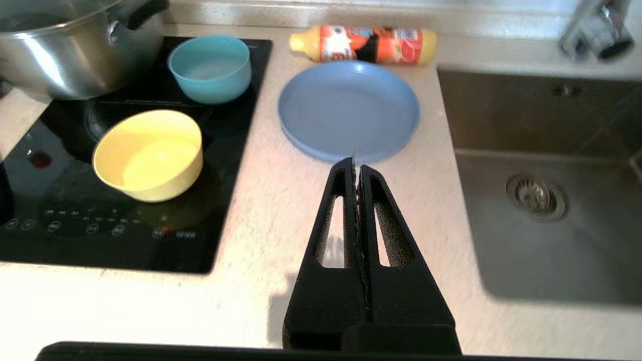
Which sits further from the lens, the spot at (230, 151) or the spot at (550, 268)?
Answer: Looks like the spot at (550, 268).
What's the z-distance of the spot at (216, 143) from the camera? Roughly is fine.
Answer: Estimated at 45 cm.
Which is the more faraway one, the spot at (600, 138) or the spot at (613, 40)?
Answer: It would be the spot at (600, 138).
